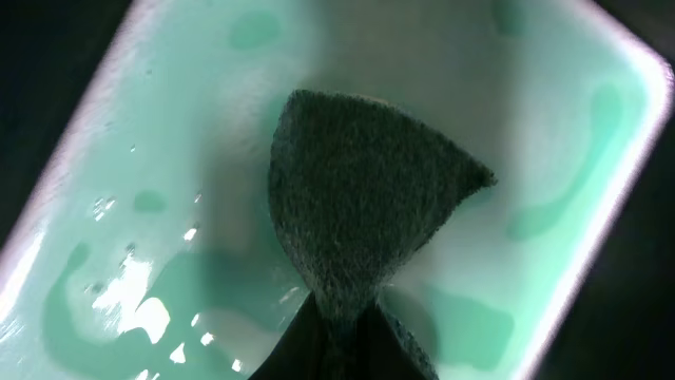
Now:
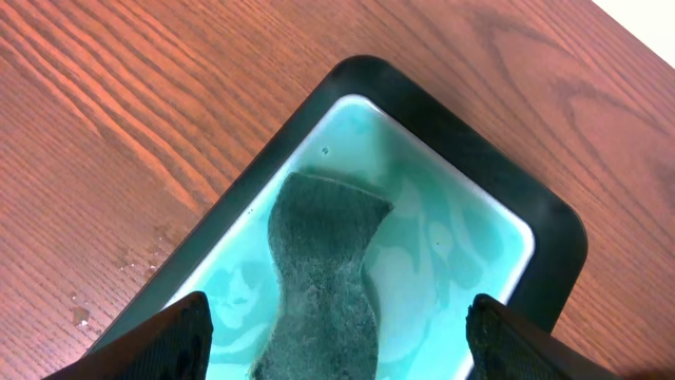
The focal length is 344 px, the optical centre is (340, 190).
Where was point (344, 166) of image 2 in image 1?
out of view
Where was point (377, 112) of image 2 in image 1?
out of view
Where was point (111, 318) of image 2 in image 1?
out of view
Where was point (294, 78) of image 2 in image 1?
out of view
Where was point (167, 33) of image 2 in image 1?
out of view
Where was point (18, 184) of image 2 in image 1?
out of view
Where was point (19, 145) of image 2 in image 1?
out of view
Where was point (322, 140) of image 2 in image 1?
out of view
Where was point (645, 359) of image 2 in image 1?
out of view
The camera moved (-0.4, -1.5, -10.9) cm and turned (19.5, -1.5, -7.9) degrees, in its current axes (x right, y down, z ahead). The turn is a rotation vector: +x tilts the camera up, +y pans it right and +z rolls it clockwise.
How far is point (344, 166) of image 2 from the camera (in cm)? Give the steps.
Match in image 1: out of view, so can't triangulate
Depth ≈ 22.4 cm
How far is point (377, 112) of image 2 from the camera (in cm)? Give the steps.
Match in image 1: out of view, so can't triangulate
Depth ≈ 23.1 cm
